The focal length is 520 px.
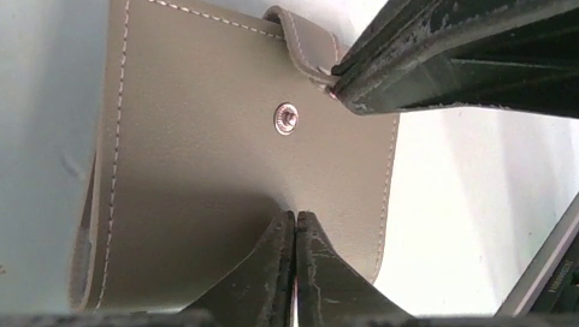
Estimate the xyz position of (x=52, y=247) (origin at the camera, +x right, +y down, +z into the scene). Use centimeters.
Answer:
(-5.6, 2.0, 12.2)

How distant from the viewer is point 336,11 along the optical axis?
7.17 inches

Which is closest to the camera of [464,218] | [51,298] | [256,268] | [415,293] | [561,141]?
[256,268]

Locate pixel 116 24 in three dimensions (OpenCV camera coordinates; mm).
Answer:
(-38, -30, 113)

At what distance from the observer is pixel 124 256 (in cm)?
11.9

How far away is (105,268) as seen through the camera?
11.6 cm

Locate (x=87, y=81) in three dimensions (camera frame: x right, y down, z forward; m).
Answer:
(-0.049, -0.020, 0.125)

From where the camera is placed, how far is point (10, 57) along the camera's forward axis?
113 mm

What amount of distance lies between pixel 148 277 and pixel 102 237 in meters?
0.02

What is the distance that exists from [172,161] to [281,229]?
0.03 meters

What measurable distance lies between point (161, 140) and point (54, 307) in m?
0.05

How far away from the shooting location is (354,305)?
81mm

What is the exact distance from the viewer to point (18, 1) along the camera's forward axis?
0.11 metres

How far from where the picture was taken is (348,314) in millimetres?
78

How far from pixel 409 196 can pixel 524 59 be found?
13.1 centimetres

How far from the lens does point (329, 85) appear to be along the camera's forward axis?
0.14 m

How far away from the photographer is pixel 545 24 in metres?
0.09

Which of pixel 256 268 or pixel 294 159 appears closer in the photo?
pixel 256 268

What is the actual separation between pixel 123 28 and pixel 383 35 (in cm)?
5.6

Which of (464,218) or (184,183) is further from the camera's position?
(464,218)

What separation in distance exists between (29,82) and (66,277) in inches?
1.82

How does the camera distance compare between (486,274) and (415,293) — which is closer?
(415,293)

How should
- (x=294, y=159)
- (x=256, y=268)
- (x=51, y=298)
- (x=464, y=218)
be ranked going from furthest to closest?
(x=464, y=218)
(x=294, y=159)
(x=51, y=298)
(x=256, y=268)
